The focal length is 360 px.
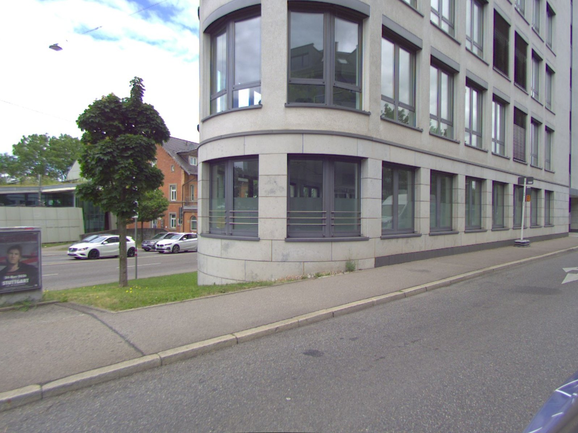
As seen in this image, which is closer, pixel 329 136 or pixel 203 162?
pixel 329 136

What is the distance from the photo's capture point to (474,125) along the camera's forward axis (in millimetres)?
13967

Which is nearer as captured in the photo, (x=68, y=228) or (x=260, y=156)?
(x=260, y=156)

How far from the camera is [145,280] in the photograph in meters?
13.6

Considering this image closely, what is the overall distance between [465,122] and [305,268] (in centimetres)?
875

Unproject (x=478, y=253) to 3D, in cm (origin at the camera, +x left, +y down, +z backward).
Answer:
(-661, 123, -1270)

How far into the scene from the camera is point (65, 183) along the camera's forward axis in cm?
3398

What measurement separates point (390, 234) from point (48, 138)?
66.7 meters

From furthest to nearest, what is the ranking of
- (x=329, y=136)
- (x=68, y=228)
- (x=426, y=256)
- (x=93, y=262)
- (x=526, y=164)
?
1. (x=68, y=228)
2. (x=93, y=262)
3. (x=526, y=164)
4. (x=426, y=256)
5. (x=329, y=136)

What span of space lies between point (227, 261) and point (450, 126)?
9476 mm

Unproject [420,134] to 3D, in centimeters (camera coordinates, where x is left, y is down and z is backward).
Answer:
(-398, -241, -1095)

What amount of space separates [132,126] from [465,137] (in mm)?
11793

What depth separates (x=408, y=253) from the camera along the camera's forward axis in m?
10.5

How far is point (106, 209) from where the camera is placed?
1213cm

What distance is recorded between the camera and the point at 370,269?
8995 mm

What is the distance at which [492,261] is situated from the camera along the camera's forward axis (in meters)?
10.7

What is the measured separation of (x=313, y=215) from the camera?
29.2ft

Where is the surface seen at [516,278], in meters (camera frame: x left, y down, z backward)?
(-5.41, 1.40, -8.69)

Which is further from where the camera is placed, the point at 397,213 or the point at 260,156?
the point at 397,213

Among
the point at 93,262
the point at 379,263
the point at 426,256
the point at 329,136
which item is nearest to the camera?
the point at 329,136

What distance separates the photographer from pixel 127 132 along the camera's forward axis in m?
11.8

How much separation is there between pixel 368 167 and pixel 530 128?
45.5ft

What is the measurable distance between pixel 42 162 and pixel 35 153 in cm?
529
